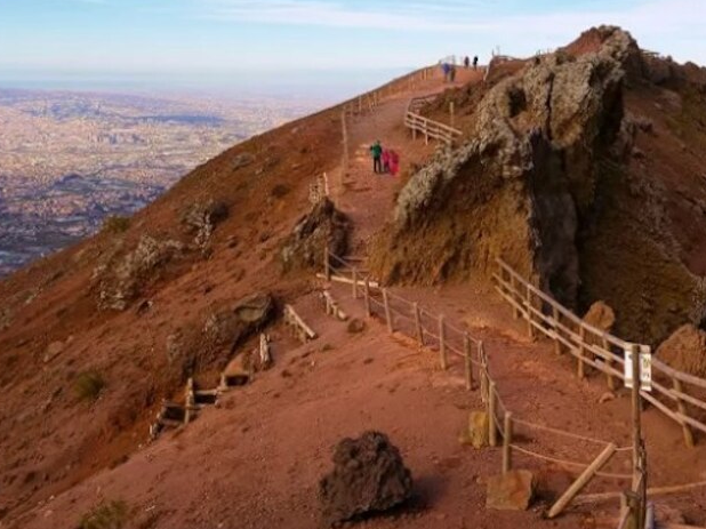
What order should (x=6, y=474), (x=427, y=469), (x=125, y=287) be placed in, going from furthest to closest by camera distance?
(x=125, y=287) > (x=6, y=474) > (x=427, y=469)

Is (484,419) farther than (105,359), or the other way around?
(105,359)

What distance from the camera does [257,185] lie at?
28.1 m

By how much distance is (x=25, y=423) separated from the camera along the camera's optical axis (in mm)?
17375

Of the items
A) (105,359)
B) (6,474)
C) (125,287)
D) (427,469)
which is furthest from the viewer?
(125,287)

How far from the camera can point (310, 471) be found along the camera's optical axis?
10556 millimetres

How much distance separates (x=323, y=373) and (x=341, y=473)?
5003 millimetres

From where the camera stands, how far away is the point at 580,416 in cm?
1159

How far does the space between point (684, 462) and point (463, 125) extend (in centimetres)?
2020

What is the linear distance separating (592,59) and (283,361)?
12025 mm

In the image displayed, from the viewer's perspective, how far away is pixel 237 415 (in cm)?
1359

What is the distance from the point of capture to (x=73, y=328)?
2253 centimetres

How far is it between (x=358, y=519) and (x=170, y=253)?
16497 millimetres

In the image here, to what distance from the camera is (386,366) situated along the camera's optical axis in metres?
13.7

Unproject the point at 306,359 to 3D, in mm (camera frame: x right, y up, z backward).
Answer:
(-851, -1709, -15133)

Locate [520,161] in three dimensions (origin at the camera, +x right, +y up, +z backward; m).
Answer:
(3.62, 2.24, -17.42)

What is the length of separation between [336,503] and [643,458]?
10.7ft

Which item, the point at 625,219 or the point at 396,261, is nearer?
the point at 396,261

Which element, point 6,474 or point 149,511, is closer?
point 149,511

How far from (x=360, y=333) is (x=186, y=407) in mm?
3429

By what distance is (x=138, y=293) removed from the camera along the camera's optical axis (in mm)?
23153

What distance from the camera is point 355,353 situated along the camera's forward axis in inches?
574

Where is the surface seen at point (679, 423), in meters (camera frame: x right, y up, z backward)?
(4.28, -2.05, -10.98)
